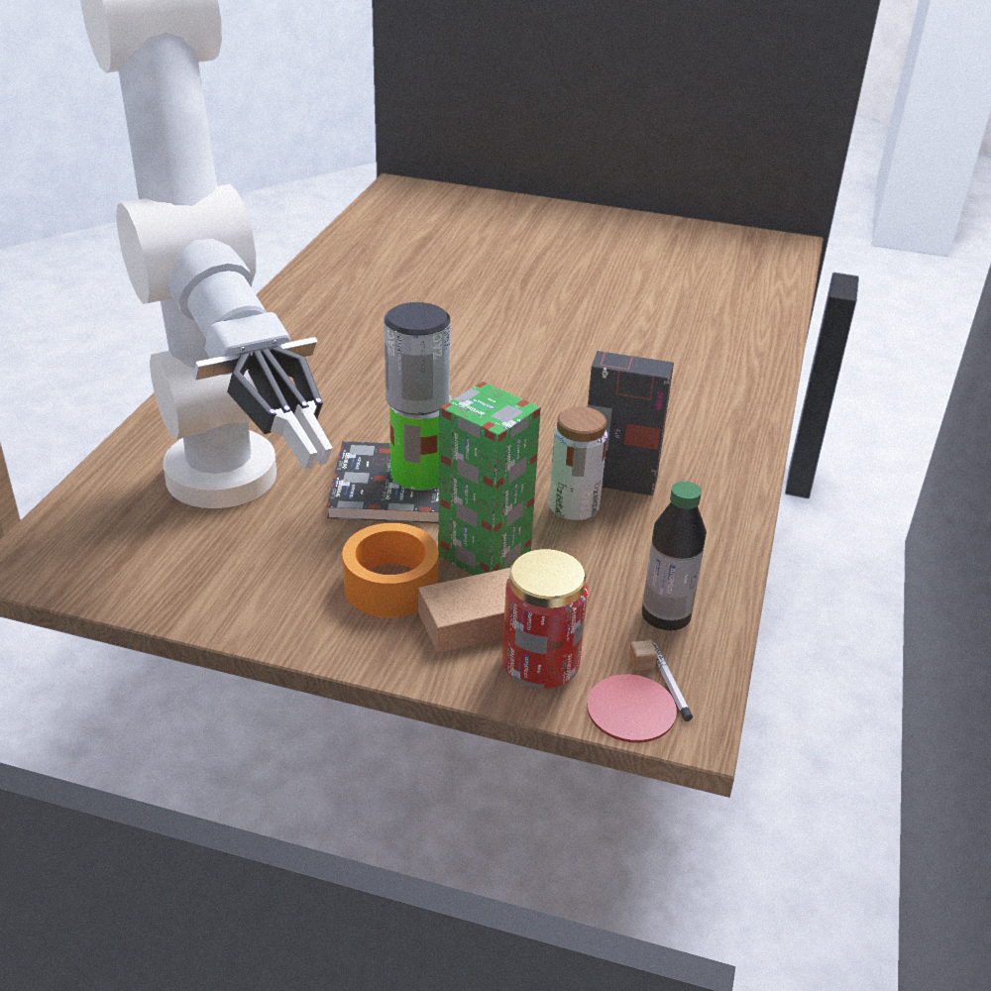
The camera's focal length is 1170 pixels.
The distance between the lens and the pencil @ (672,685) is 1.17 m.
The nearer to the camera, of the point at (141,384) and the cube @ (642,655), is the cube @ (642,655).
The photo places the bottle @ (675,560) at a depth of 1.19 m.
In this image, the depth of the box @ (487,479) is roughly 1.22 m.
